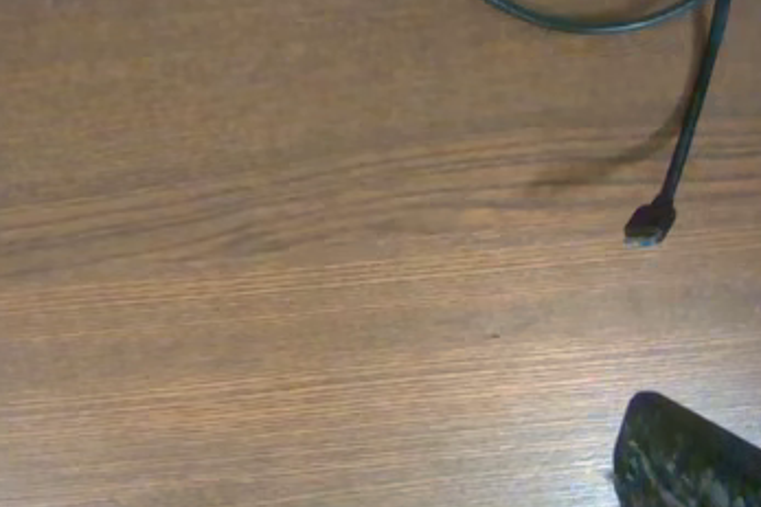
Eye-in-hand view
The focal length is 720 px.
The separation between the fingertips and the small plug measures 294 millimeters.
